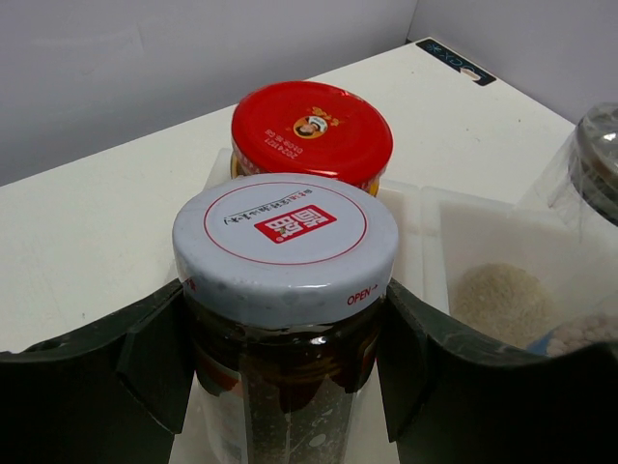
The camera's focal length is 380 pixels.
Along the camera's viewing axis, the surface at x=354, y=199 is 116 mm out.
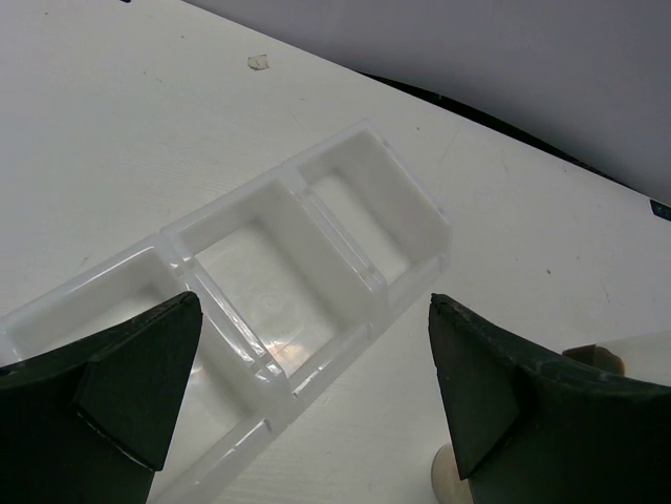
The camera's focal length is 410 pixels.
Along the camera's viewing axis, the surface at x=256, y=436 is 310 mm out.
